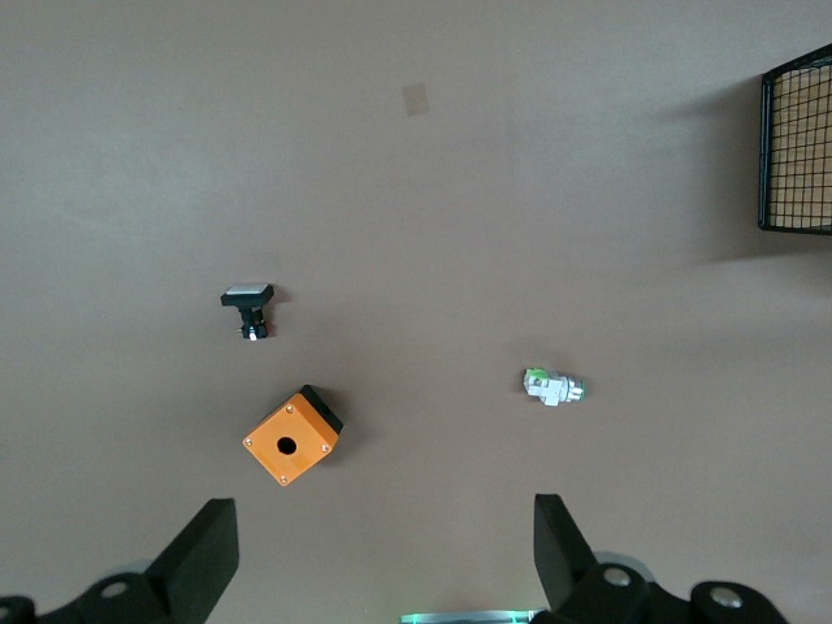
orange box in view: yes
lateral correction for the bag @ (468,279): no bag visible
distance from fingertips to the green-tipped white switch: 0.42 m
